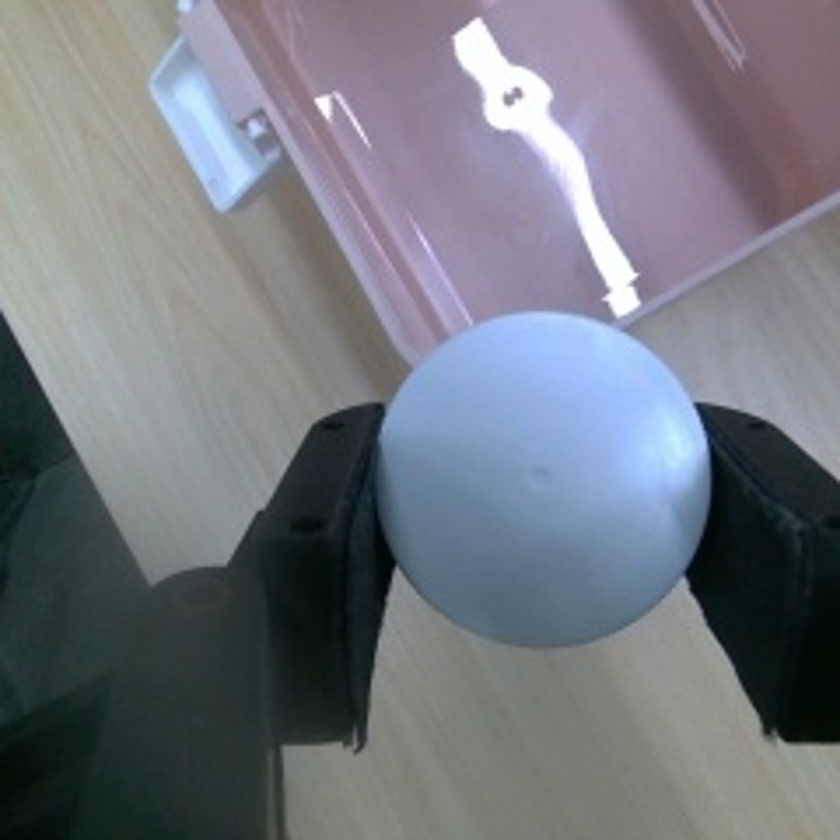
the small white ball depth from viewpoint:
88 mm.
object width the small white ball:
40 mm.
